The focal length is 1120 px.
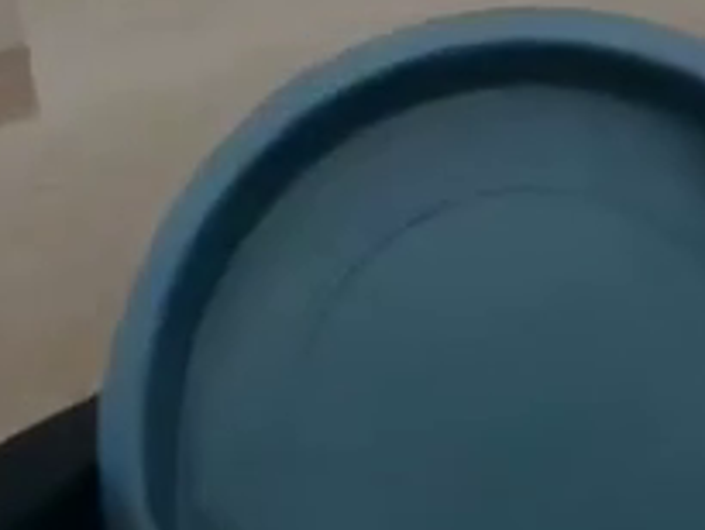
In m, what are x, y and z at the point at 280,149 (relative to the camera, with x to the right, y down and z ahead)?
(-0.005, -0.009, 0.085)

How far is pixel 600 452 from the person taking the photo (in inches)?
3.19

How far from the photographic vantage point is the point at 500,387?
83 mm

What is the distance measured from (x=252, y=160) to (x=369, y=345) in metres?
0.02

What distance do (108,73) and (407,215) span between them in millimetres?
111

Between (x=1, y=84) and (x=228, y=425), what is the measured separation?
0.387 feet

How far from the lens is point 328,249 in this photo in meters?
0.09

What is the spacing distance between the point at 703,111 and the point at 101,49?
12.6 cm

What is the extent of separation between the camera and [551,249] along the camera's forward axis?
8.2 centimetres

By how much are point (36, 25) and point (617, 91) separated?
0.13 m

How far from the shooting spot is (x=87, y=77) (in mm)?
184

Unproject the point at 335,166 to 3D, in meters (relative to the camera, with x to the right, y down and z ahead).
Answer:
(-0.001, -0.008, 0.086)

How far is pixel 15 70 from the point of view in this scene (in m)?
0.19

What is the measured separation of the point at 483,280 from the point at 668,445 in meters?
0.02

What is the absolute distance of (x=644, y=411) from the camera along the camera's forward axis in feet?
0.26

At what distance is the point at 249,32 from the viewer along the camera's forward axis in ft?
0.59

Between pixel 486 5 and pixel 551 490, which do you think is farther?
pixel 486 5

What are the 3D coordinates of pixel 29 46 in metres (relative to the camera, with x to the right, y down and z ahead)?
(-0.052, -0.035, 0.187)

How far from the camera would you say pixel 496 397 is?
83 mm
